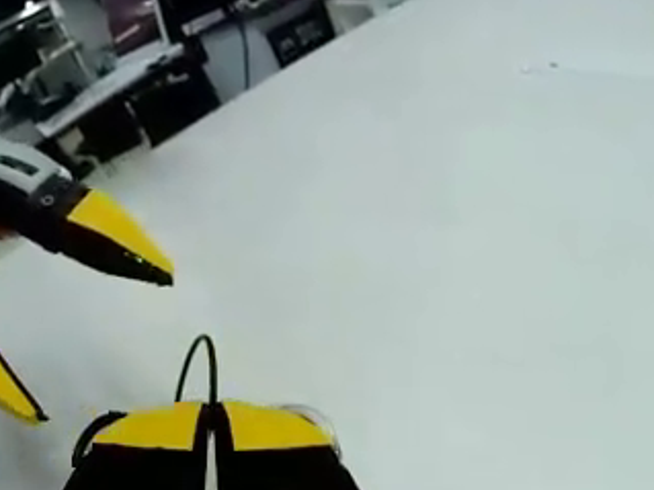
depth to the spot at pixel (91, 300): 30.9 cm
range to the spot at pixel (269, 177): 39.2 cm
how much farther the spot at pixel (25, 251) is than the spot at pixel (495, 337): 24.6 cm
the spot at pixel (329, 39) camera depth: 201.0 cm
